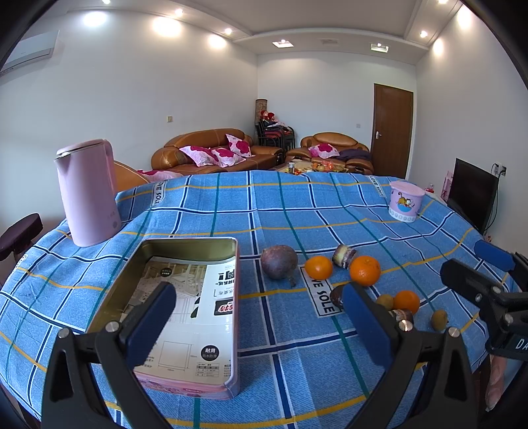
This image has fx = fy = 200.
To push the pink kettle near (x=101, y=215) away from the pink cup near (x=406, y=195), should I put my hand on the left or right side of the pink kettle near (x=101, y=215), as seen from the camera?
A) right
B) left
A

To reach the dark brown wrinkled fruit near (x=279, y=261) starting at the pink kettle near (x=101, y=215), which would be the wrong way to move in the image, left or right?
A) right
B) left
B

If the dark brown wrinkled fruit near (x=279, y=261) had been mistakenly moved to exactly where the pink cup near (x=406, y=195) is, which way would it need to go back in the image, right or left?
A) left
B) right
A

